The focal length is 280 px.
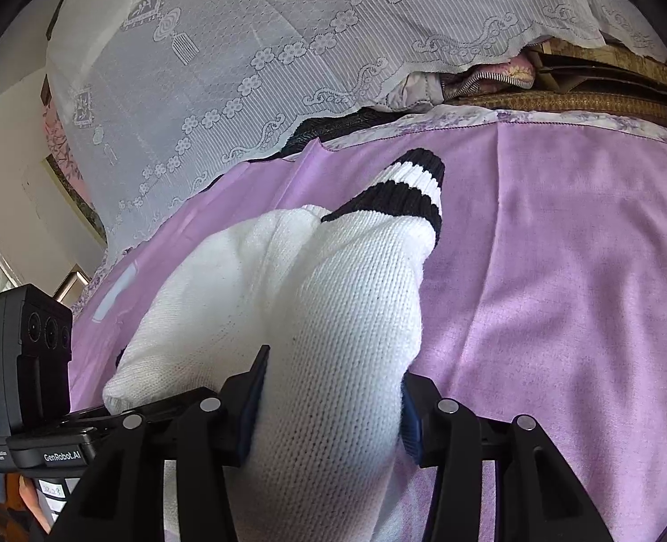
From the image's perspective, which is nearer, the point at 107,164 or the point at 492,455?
the point at 492,455

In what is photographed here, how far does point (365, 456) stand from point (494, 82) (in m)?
0.468

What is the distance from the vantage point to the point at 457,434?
0.060 m

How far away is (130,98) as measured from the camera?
1.488ft

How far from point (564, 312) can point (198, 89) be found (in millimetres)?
655

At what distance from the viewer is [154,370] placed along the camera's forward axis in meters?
0.109

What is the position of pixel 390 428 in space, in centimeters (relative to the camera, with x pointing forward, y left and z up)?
(7.3, -1.7, -4.7)

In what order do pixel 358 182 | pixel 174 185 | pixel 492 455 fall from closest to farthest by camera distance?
1. pixel 492 455
2. pixel 358 182
3. pixel 174 185

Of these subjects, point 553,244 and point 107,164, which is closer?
point 553,244

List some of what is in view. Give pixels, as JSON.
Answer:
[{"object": "purple sheet", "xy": [575, 269]}]

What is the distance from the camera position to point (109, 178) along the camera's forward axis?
63.2cm

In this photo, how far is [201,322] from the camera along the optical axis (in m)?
0.140

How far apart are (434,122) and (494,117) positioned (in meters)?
0.073

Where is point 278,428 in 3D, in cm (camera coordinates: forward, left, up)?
(7.2, 1.6, -4.7)

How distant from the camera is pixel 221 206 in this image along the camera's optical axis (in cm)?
40.9

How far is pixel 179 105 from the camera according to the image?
1.523 ft

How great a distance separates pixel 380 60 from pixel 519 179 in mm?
307

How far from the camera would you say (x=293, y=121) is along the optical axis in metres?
0.463
